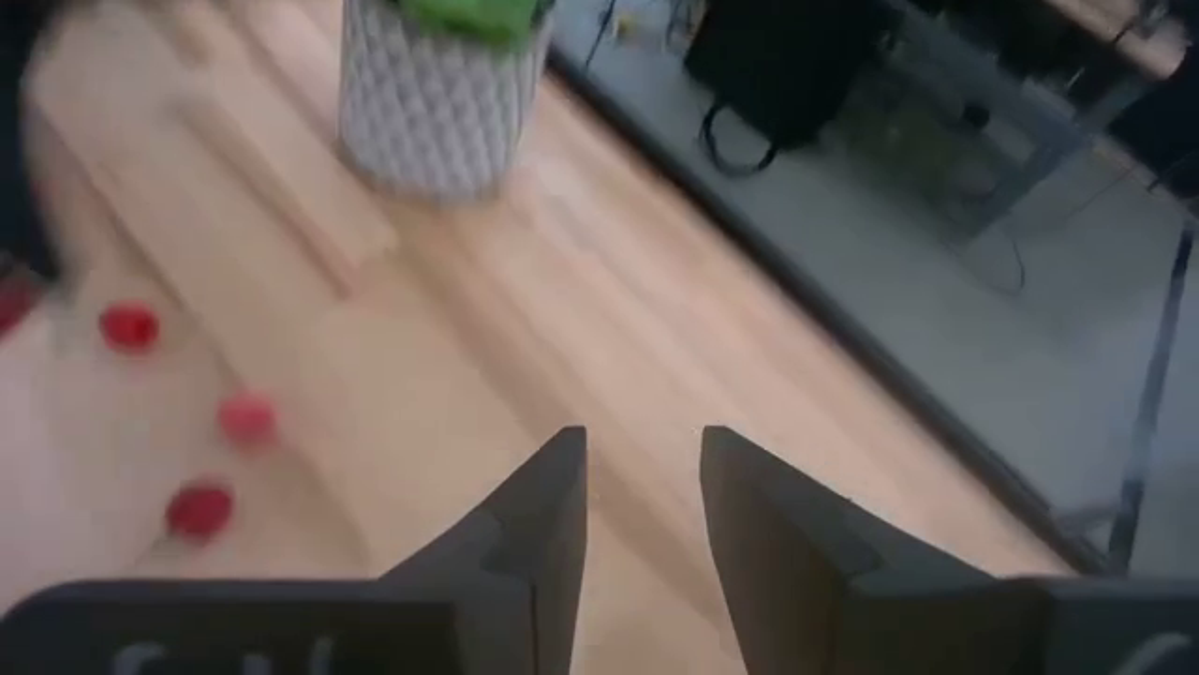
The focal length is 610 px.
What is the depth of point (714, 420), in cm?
42.4
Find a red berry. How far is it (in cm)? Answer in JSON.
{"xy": [201, 503], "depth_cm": 26.7}
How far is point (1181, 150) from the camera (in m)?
2.537
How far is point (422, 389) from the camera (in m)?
0.358
